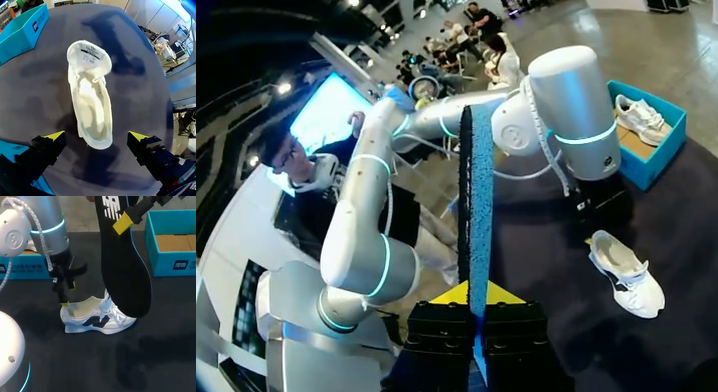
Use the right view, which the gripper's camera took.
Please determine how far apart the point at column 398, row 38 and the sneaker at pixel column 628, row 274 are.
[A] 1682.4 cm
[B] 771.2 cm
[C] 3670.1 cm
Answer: [B]
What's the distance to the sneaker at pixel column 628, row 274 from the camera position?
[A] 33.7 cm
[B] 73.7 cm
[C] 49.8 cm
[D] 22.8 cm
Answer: [A]
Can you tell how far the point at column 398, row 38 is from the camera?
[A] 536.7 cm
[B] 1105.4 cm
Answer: [A]
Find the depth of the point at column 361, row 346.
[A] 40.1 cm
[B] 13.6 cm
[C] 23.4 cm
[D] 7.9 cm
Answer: [A]
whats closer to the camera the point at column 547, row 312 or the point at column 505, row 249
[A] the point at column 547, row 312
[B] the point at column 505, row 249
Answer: [A]
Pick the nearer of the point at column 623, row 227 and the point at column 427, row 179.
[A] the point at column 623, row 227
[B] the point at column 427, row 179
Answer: [A]
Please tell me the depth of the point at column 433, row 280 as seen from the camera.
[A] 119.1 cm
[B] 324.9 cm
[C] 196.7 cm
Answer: [C]
